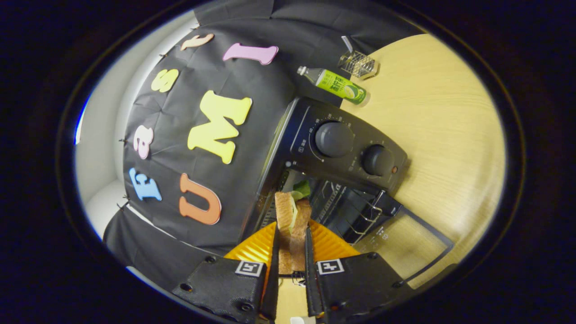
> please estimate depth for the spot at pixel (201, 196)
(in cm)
The spot at pixel (201, 196) sits about 71.5 centimeters away.
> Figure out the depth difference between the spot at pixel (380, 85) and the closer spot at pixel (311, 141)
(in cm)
About 14.8 centimeters further away.
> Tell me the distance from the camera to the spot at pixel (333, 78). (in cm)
Depth: 27.9 centimeters.
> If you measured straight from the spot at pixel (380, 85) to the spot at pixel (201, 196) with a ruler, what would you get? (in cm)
roughly 97.3 centimeters
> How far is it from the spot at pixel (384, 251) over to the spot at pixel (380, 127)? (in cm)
Around 27.4 centimeters.
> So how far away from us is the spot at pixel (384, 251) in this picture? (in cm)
It's about 15.5 centimeters away.
